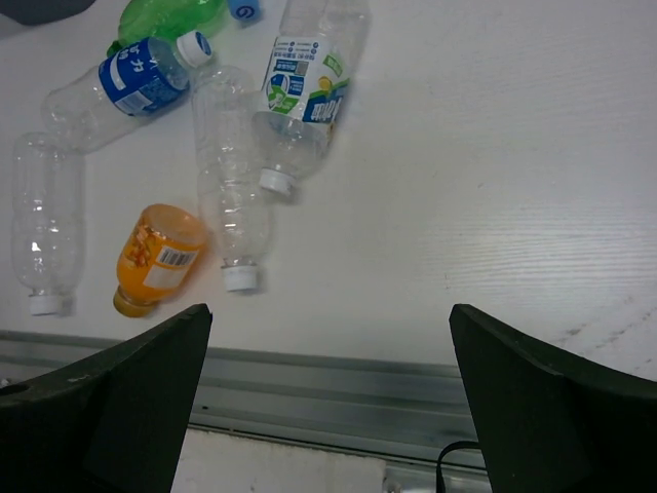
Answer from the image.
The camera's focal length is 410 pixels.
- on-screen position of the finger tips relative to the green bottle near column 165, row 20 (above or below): Below
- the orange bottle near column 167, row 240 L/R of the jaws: Left
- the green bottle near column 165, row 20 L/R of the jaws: Left
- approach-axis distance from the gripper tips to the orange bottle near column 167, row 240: 0.165 m
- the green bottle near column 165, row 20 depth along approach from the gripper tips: 0.394 m
